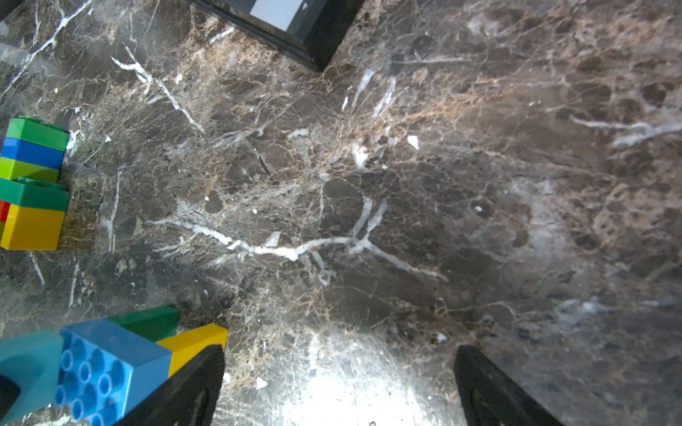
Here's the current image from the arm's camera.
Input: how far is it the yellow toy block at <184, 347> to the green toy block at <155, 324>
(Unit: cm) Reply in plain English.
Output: Roughly 5.0 centimetres in a straight line.
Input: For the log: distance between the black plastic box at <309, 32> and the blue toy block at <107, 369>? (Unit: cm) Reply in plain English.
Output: roughly 19.0 centimetres
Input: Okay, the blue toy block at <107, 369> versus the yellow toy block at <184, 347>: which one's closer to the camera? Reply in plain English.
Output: It looks like the blue toy block is nearer.
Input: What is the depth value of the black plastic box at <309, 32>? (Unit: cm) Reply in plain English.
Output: 13.4 centimetres or so.
